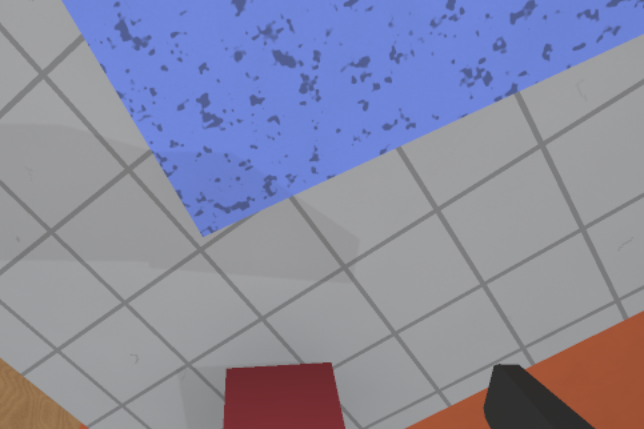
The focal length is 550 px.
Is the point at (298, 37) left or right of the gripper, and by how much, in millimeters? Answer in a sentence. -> The lateral offset of the point at (298, 37) from the gripper fingertips is 14 millimeters to the right.
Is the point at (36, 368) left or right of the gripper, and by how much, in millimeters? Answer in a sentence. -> The lateral offset of the point at (36, 368) from the gripper fingertips is 70 millimeters to the left.
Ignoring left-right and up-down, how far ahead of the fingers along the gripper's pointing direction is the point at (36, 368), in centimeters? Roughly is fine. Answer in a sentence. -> Counting only the direction the gripper points, the point at (36, 368) is ahead of the jaw tips by 6 centimeters.
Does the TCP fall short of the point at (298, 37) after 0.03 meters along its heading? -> Yes
